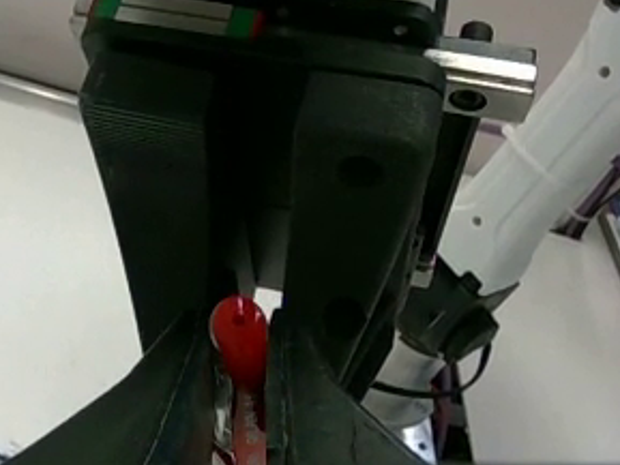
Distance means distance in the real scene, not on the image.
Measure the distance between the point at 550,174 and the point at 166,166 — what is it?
0.399 metres

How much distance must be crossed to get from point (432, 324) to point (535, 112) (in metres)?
0.156

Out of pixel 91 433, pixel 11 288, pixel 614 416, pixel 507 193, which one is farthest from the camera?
pixel 614 416

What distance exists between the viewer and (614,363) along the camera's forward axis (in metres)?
0.819

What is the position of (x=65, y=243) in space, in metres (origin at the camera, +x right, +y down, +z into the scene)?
(-0.194, 0.008, 0.657)

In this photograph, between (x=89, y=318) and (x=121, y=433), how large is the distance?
1.804ft

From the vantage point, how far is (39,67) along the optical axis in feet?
2.738

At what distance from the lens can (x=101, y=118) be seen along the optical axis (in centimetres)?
13.6

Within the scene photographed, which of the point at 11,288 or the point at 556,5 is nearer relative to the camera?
the point at 11,288

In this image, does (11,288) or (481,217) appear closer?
(481,217)

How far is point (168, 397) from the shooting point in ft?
0.335

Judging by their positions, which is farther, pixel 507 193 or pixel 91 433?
pixel 507 193

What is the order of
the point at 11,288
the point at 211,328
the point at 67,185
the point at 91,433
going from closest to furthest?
the point at 91,433
the point at 211,328
the point at 11,288
the point at 67,185

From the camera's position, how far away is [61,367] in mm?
582

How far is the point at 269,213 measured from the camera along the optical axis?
16.9 centimetres

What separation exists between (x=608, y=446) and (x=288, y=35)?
2.273ft

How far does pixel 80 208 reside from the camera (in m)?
0.689

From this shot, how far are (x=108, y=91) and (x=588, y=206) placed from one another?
84.4cm

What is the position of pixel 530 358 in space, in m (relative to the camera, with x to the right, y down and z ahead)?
(0.201, 0.116, 0.777)

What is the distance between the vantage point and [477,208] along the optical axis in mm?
530

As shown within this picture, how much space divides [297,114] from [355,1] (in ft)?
0.068

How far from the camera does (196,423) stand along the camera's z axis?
0.114 metres

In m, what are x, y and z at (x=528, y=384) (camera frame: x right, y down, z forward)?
(0.193, 0.135, 0.753)
